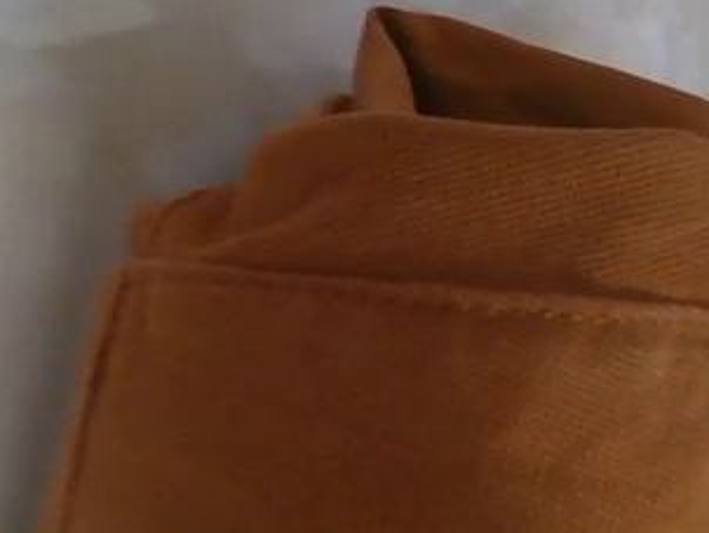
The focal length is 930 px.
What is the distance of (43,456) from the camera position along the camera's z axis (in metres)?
0.17

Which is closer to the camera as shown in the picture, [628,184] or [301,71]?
[628,184]

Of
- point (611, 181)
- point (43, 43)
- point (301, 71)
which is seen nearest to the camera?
point (611, 181)

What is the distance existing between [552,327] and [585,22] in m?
0.17

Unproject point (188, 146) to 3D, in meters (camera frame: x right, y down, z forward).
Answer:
(-0.032, -0.023, 0.176)

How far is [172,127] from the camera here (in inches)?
6.78

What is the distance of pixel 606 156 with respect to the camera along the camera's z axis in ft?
0.34

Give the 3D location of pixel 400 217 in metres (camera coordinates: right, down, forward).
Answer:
(0.005, -0.006, 0.105)

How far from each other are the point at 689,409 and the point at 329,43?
117mm

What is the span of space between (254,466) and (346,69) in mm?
110

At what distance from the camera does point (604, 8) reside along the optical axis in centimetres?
25.9

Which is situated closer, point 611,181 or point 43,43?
point 611,181

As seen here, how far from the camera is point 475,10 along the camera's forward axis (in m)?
0.22

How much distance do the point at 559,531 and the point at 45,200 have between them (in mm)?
102

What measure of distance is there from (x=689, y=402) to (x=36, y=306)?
11.0cm

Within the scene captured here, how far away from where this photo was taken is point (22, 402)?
164 mm

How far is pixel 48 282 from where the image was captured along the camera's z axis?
0.16m

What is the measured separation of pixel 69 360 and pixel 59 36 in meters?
0.06

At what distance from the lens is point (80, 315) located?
0.17 metres

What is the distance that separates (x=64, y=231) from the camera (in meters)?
0.16

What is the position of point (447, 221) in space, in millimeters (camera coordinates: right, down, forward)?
(10, -5, 104)

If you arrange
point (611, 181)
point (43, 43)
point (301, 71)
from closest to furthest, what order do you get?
point (611, 181), point (43, 43), point (301, 71)

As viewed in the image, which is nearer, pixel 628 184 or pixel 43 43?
pixel 628 184
